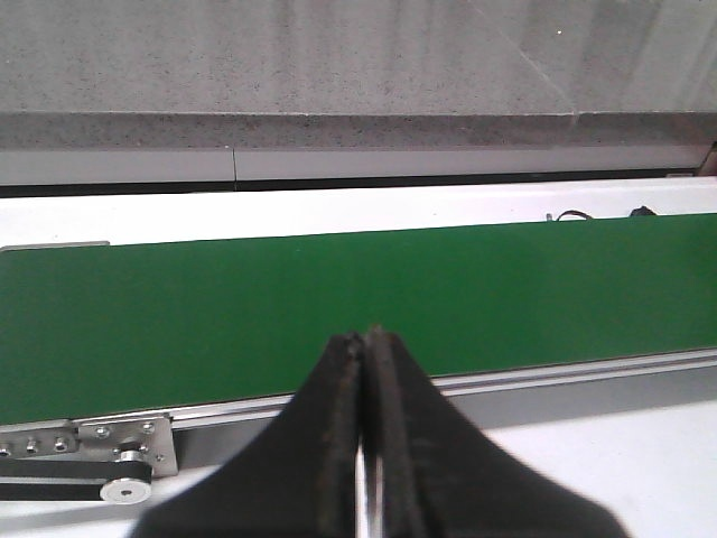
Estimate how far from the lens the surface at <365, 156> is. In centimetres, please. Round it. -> 61 cm
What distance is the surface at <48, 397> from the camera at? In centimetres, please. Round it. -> 32 cm
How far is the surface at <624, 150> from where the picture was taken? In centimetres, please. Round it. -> 67 cm
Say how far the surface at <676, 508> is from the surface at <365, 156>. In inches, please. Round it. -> 17 in
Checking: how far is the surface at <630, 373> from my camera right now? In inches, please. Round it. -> 15 in
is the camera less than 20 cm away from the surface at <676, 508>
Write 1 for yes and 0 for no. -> 0
